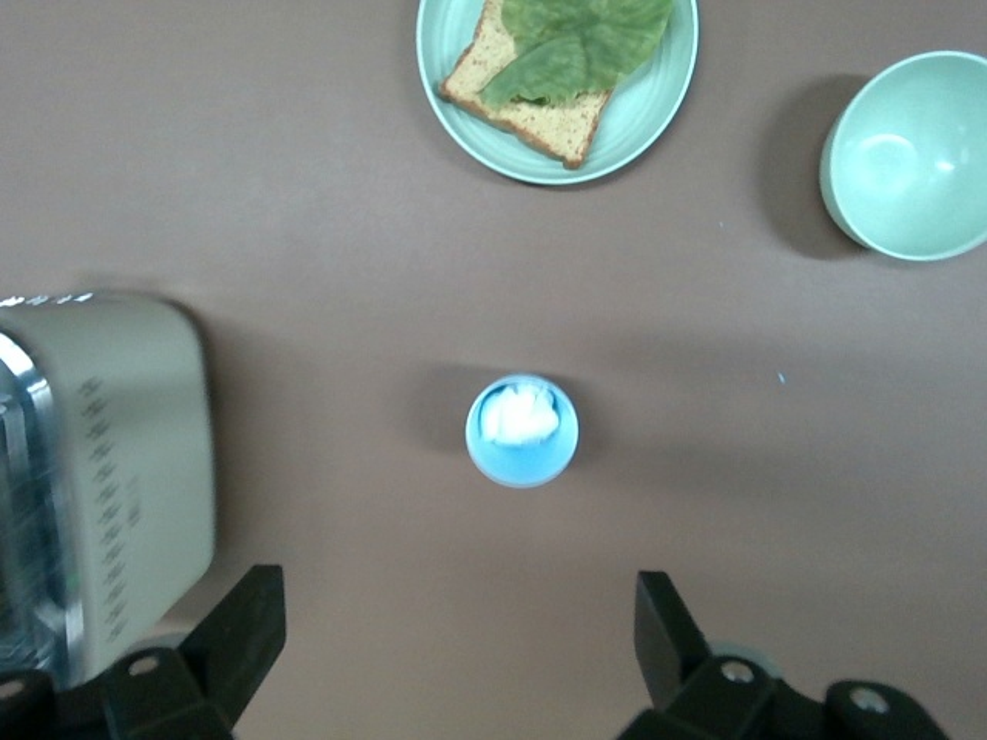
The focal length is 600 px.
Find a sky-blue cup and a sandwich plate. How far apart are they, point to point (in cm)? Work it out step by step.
Sky-blue cup: pixel (529, 463), depth ~ 45.2 cm
Sandwich plate: pixel (645, 100), depth ~ 43.8 cm
Offset in the image plane ~ 28.2 cm
Depth offset = 45.2 - 43.8 = 1.4 cm
Straight-line distance = sqrt(offset in the image plane**2 + depth offset**2) = sqrt(28.2**2 + 1.4**2) = 28.2 cm
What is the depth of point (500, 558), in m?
0.516
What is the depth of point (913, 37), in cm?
43.5
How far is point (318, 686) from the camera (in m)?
0.543
